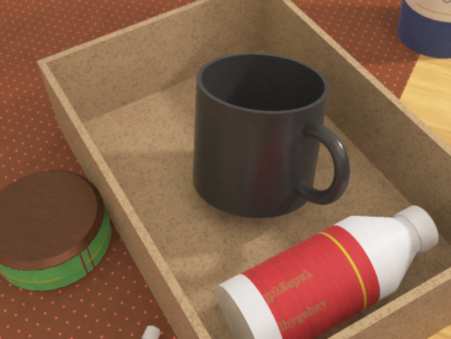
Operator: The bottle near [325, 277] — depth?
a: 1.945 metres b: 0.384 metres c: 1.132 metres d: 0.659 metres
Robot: b
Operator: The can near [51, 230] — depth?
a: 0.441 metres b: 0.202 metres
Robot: a
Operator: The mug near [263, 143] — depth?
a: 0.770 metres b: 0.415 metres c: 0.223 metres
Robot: b
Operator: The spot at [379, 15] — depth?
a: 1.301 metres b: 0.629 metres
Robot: b
